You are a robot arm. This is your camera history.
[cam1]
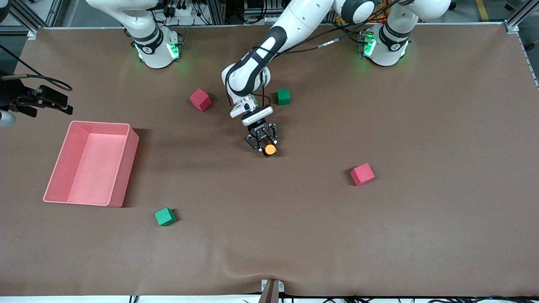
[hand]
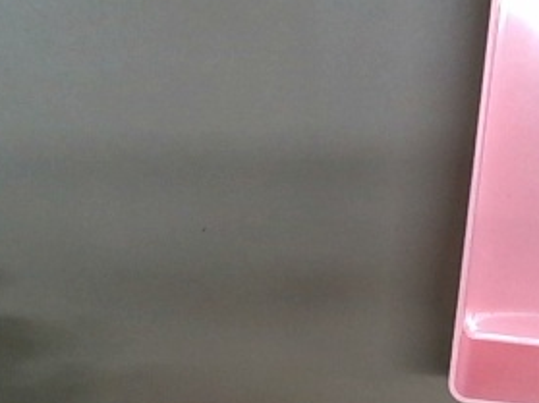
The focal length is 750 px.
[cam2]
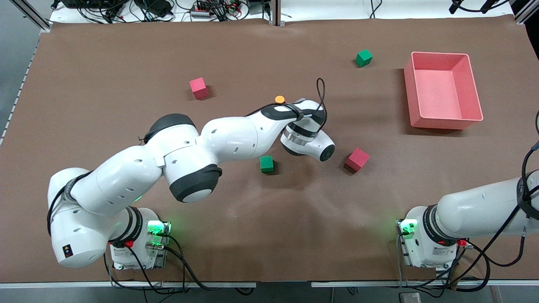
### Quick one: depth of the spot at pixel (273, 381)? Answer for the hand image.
65 centimetres

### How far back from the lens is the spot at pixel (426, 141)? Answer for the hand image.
58 centimetres

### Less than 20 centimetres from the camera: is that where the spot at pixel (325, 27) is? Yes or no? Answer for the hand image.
No

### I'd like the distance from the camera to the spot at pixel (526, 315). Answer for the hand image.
59 centimetres

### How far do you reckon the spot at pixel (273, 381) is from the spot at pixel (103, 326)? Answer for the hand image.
15 centimetres

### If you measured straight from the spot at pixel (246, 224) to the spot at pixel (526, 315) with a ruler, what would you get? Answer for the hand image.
24 centimetres

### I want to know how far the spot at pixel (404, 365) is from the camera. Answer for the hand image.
62 centimetres

